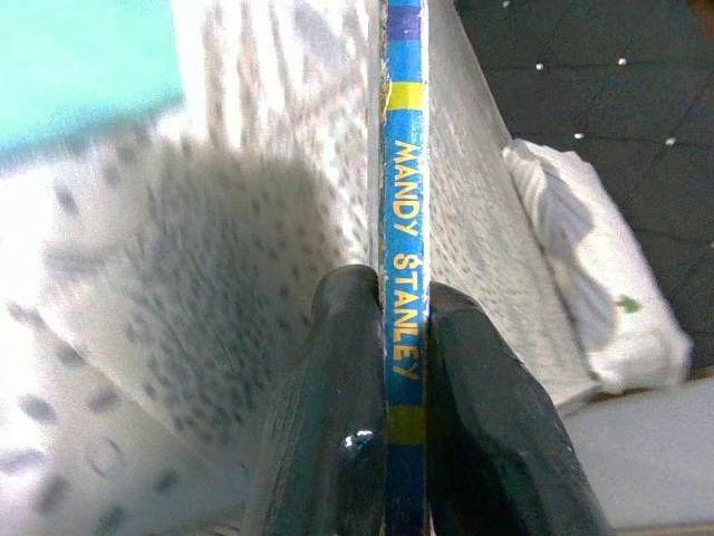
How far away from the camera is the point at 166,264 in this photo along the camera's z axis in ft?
0.487

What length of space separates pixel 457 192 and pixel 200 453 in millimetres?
429

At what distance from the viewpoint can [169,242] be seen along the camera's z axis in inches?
6.05

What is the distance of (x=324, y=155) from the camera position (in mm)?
278

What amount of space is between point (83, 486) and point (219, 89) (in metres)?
0.178

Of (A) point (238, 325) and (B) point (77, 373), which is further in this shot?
(A) point (238, 325)

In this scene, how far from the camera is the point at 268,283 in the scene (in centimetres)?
18.9

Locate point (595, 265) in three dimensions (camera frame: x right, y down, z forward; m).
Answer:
(0.471, -0.002, 0.912)

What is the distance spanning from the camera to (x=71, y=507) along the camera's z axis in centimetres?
10.1

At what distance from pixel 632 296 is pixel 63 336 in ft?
3.266

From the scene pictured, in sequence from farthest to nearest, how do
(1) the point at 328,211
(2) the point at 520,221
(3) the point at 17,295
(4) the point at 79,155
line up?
1. (2) the point at 520,221
2. (1) the point at 328,211
3. (4) the point at 79,155
4. (3) the point at 17,295

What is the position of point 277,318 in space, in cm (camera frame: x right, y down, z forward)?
(-3.4, 2.1, 18.5)

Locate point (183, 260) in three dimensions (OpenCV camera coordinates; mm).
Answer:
(-61, -2, 155)

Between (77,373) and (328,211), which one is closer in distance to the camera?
(77,373)

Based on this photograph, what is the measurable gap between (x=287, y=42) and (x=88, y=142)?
200 millimetres

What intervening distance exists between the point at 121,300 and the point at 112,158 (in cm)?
5.0

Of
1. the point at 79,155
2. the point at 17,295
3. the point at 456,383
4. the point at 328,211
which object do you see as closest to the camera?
the point at 456,383

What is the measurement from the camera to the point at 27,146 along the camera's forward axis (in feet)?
0.406

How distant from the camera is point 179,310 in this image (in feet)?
0.476

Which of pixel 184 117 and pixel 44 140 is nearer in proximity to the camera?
pixel 44 140

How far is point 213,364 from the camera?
14.8 centimetres

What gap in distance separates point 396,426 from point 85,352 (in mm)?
88

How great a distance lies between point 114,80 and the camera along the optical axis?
6.32 inches
